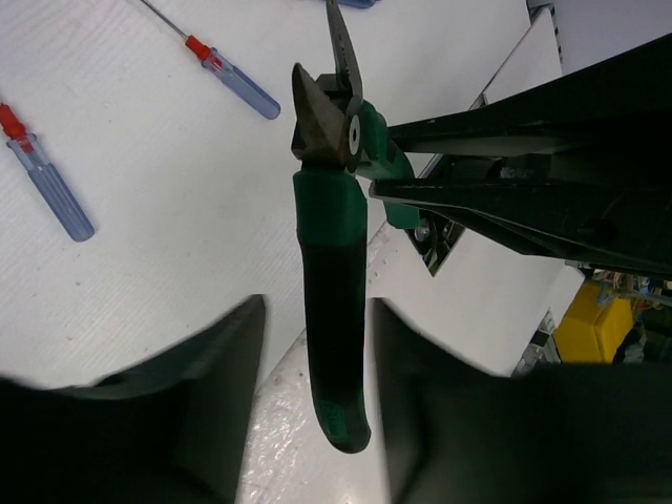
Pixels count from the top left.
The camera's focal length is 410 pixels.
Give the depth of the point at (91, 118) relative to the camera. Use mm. ~256 mm
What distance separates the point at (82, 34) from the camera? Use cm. ~24.3 cm
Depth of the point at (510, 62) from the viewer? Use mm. ~527 mm
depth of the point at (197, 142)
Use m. ~0.302 m
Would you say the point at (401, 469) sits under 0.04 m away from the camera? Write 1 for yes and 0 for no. 0
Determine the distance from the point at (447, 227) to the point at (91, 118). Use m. ~0.409 m
